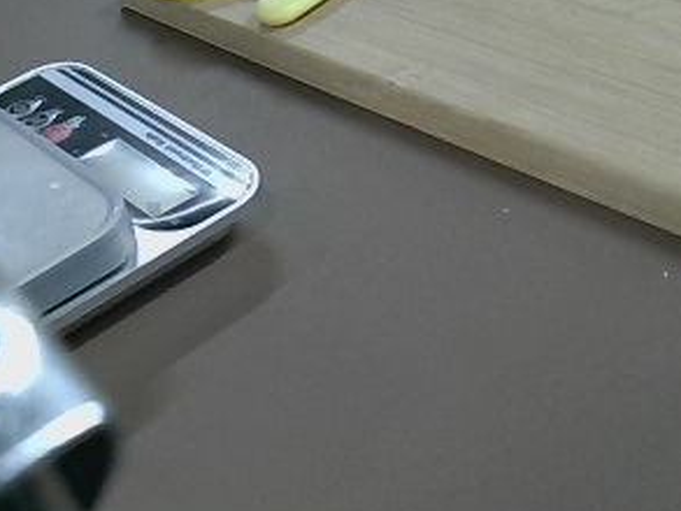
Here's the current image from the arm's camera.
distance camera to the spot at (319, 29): 0.47 metres
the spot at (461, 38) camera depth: 0.45 metres
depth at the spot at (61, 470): 0.13 metres
